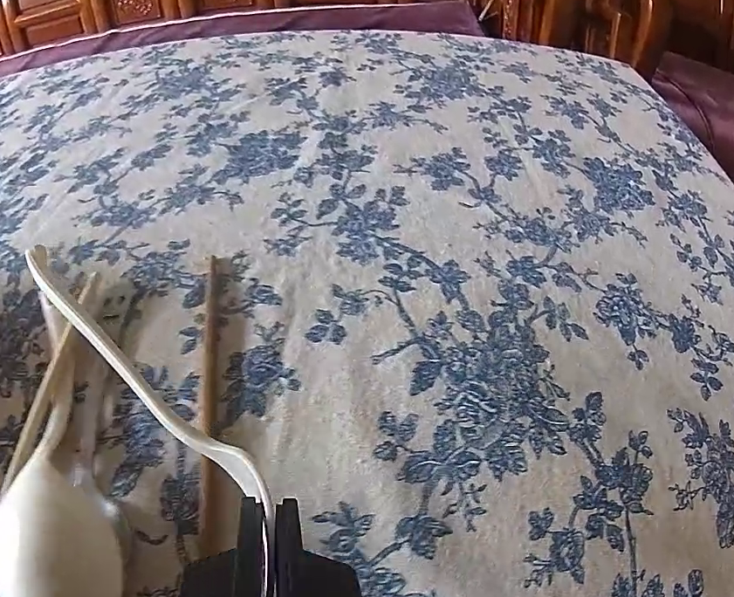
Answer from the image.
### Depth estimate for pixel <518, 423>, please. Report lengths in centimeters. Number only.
19.4

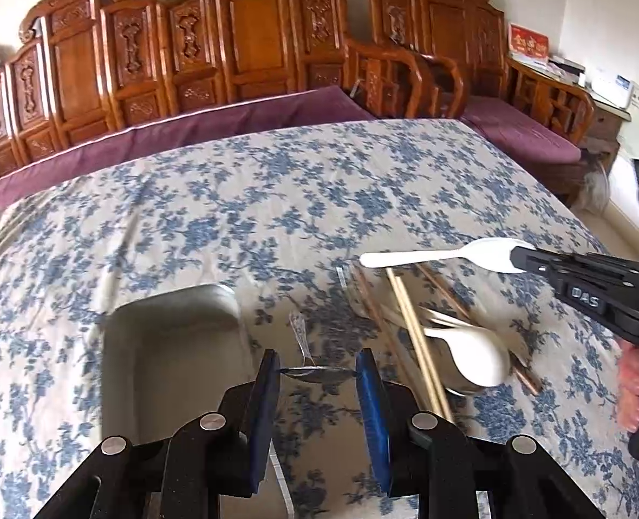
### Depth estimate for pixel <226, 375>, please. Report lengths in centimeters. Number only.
26.7

